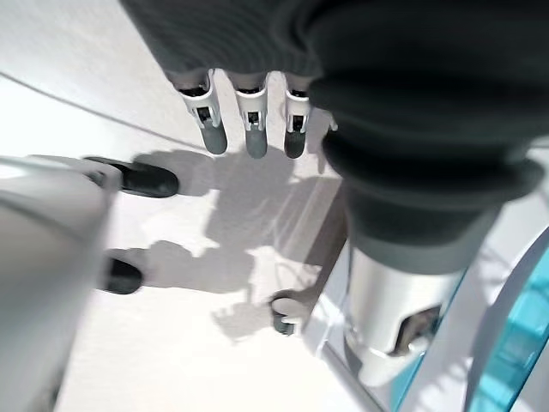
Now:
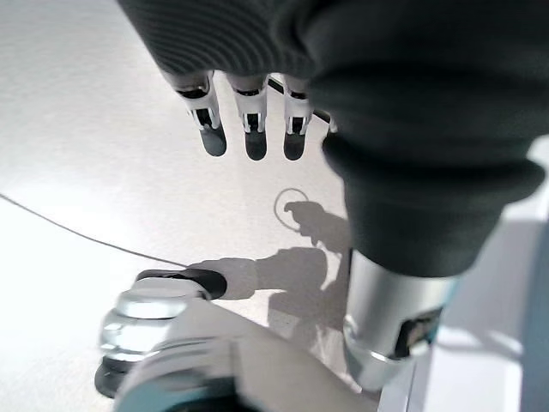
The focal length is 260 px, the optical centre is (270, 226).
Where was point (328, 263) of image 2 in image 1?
[294, 173]
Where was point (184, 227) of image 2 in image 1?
[129, 115]
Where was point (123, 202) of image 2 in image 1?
[53, 75]
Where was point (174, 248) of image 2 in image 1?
[119, 139]
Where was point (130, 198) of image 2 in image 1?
[61, 72]
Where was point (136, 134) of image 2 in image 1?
out of view
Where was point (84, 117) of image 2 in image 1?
out of view
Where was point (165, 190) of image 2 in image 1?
[104, 66]
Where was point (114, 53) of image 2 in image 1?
out of view
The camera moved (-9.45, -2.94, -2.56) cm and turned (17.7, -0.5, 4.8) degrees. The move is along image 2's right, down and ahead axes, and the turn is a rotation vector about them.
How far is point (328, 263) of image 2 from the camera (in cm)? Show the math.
Same point in image 1: (294, 173)
Lens distortion: small
With the camera's turn undone = (294, 173) rotated by (-17.7, 0.5, -4.8) degrees = (295, 252)
Disparity in x = 295 − 328 = -33 px
Pixels from centre = 295 − 270 = 25 px
Depth = (focal length × move right − pixels from centre × move ahead) ÷ disparity = (260 × (-9.45) − 25 × (-2.56)) ÷ (-33) = (-2457 − (-64)) ÷ (-33) = -2393 ÷ (-33) = 72.5 cm
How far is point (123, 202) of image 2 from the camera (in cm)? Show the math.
Same point in image 1: (53, 75)
Lens distortion: small
With the camera's turn undone = (53, 75) rotated by (-17.7, 0.5, -4.8) degrees = (72, 185)
Disparity in x = 72 − 123 = -51 px
Pixels from centre = 72 − 270 = -198 px
Depth = (focal length × move right − pixels from centre × move ahead) ÷ disparity = (260 × (-9.45) − (-198) × (-2.56)) ÷ (-51) = (-2457 − 506.88) ÷ (-51) = -2963.88 ÷ (-51) = 58.1 cm
